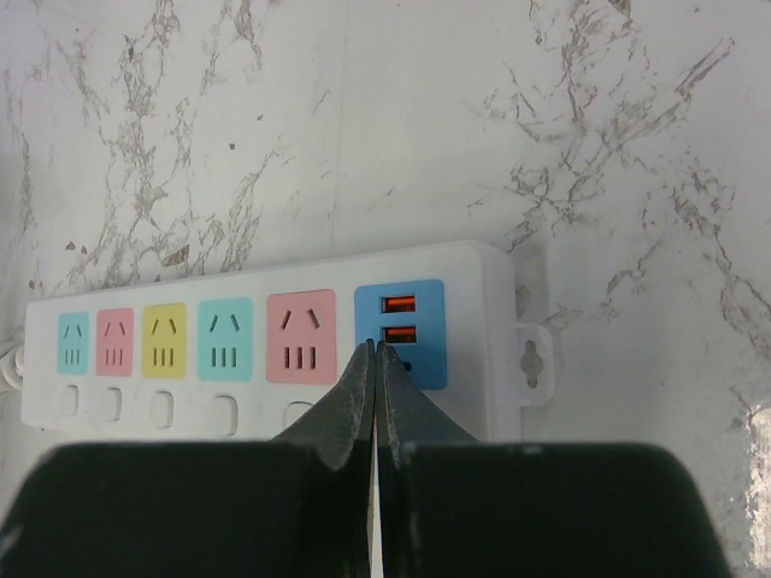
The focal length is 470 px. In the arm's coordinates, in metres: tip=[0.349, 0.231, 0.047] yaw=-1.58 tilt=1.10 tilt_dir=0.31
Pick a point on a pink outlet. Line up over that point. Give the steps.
Pink outlet: pixel (301, 318)
Spot straight below the gripper: (427, 356)
Error right in the image: about -0.035 m
Error up in the image: about 0.015 m
Image right, in the arm's axes = (cos(yaw), sin(yaw)) = (cos(-1.58), sin(-1.58)) = (-0.009, -1.000)
Image up, in the arm's axes = (-sin(yaw), cos(yaw)) = (1.000, -0.009)
Move = error right * image right + error up * image up = -0.035 * (-0.009, -1.000) + 0.015 * (1.000, -0.009) = (0.015, 0.035) m
Target = tip + move = (0.349, 0.231) + (0.015, 0.035) = (0.364, 0.266) m
Distance to move = sqrt(0.015^2 + 0.035^2) = 0.038 m
Lined up to begin with (within 0.02 m)? 0.038 >= 0.02, so no
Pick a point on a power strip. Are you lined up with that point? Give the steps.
Power strip: pixel (221, 355)
Spot straight below the gripper: (427, 356)
Error right in the image: about -0.080 m
Error up in the image: about 0.001 m
Image right, in the arm's axes = (cos(yaw), sin(yaw)) = (cos(-1.58), sin(-1.58)) = (-0.009, -1.000)
Image up, in the arm's axes = (-sin(yaw), cos(yaw)) = (1.000, -0.009)
Move = error right * image right + error up * image up = -0.080 * (-0.009, -1.000) + 0.001 * (1.000, -0.009) = (0.002, 0.080) m
Target = tip + move = (0.349, 0.231) + (0.002, 0.080) = (0.351, 0.311) m
Distance to move = sqrt(0.002^2 + 0.080^2) = 0.080 m
Lined up (within 0.02 m)? 0.080 >= 0.02, so no
